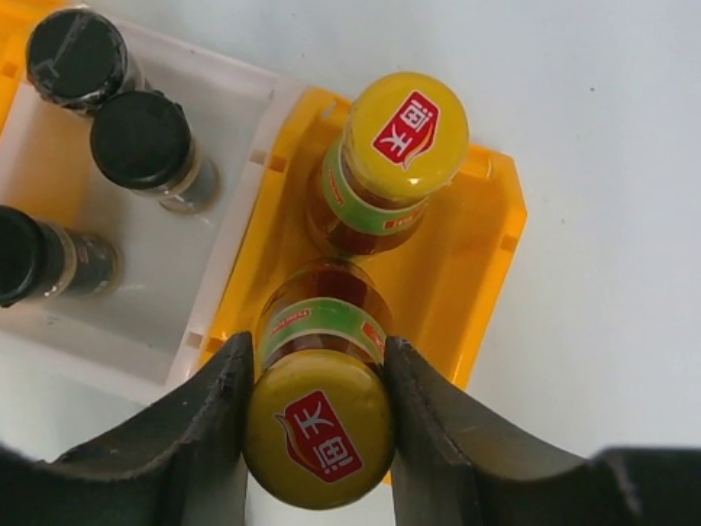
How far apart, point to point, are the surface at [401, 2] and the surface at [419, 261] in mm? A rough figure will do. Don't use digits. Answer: One hundred fifty-eight millimetres.
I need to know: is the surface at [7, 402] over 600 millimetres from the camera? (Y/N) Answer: N.
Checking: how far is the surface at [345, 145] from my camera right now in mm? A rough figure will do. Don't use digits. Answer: One hundred fifty-four millimetres.
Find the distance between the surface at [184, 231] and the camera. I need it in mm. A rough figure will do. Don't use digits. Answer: Three hundred thirty millimetres.
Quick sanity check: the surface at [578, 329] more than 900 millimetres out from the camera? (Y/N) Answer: N.
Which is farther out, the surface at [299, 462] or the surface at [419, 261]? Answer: The surface at [419, 261].
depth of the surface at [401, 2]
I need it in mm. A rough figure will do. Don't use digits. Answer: Three hundred forty-nine millimetres.
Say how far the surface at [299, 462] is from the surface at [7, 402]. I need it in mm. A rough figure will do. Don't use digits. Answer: Two hundred eighty-five millimetres.
